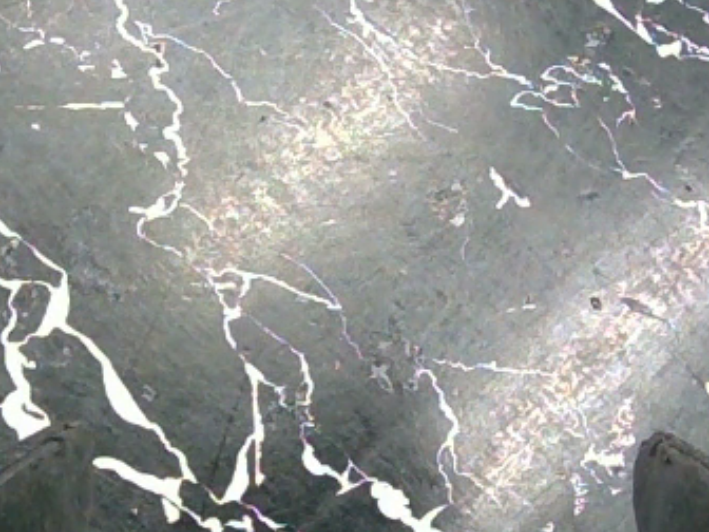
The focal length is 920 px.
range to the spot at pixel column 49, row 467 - 13.0 cm
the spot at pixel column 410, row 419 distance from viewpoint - 27.7 cm
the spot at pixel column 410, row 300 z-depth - 28.0 cm
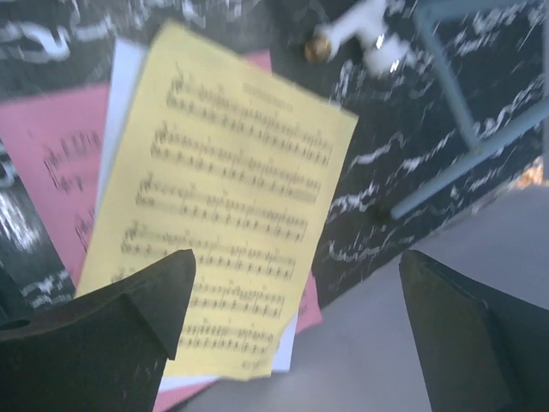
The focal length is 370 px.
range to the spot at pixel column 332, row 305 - 44.4 cm
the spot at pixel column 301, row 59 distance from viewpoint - 34.8 cm
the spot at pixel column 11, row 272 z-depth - 28.3 cm
